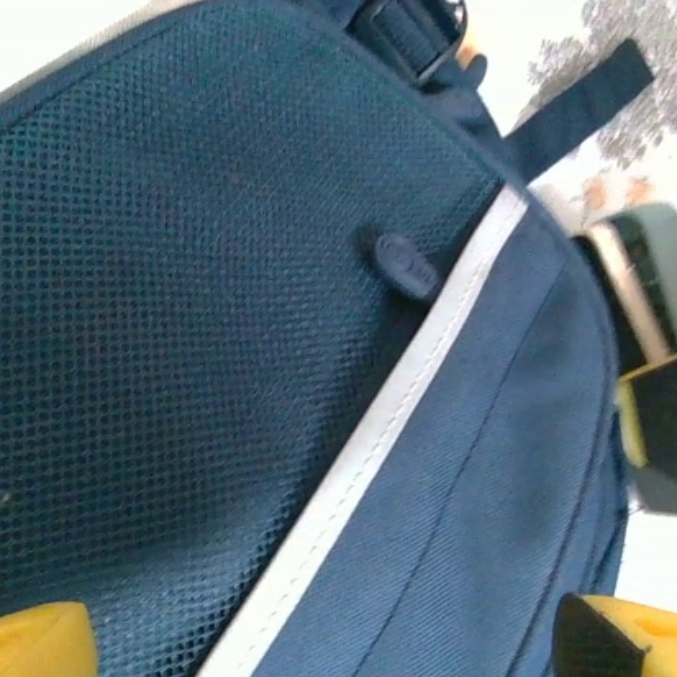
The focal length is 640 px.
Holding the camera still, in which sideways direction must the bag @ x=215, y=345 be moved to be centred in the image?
Right

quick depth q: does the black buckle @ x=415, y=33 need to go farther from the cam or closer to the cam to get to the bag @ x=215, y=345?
Closer

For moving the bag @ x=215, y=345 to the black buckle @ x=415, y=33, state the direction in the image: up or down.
Up

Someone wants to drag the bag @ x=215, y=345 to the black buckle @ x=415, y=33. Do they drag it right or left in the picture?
Right

